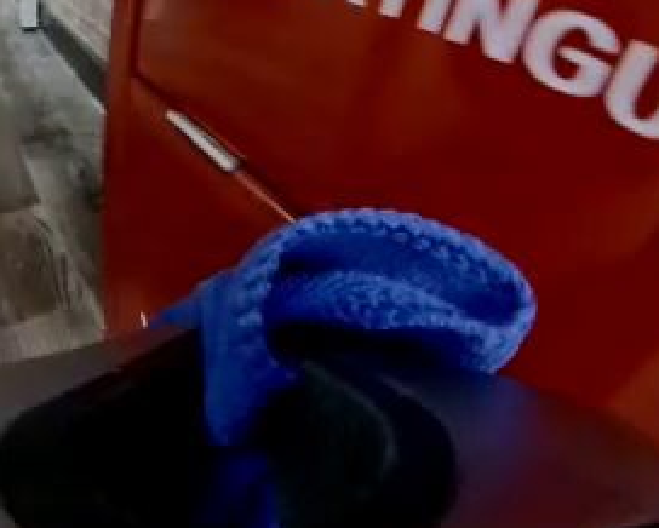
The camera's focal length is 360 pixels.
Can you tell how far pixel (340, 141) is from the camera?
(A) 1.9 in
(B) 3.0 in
B

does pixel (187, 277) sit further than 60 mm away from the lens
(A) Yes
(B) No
A

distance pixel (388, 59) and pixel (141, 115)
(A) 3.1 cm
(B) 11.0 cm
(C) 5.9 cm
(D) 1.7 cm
B

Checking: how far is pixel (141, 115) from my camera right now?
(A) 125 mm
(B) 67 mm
A

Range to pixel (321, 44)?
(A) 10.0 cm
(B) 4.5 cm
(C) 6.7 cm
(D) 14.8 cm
C

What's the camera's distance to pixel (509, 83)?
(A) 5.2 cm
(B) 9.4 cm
A

